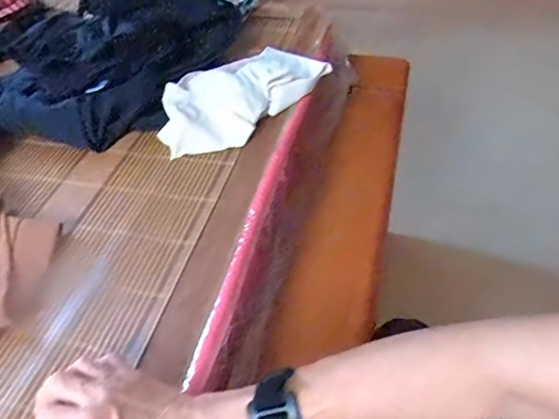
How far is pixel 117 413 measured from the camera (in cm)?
34.5

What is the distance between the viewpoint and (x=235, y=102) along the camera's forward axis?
632 millimetres

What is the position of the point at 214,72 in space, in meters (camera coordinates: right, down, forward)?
(-0.090, -0.190, 0.669)

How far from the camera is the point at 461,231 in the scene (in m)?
0.941

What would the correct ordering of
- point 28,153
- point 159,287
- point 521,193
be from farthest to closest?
point 521,193, point 28,153, point 159,287

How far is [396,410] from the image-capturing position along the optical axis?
0.313 m

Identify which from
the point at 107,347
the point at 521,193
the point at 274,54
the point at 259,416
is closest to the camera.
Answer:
the point at 259,416

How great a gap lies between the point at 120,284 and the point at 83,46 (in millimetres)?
367

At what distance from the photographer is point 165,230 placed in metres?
0.538

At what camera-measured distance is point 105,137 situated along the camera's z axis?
0.628 metres

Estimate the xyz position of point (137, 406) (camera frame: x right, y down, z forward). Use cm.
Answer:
(-10.5, 14.5, 35.3)

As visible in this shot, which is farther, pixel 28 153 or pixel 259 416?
pixel 28 153

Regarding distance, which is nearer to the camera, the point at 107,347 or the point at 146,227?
the point at 107,347

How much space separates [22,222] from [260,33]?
51.6cm

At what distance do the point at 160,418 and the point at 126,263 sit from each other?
0.199 m

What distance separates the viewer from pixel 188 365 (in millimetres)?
418

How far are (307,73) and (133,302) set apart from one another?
39.8cm

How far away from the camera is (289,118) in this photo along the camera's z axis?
2.182ft

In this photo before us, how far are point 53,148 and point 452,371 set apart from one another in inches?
22.11

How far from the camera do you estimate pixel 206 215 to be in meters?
0.547

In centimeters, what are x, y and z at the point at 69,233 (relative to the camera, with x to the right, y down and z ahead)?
(-23.2, 2.6, 53.1)

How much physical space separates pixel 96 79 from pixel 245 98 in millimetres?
208
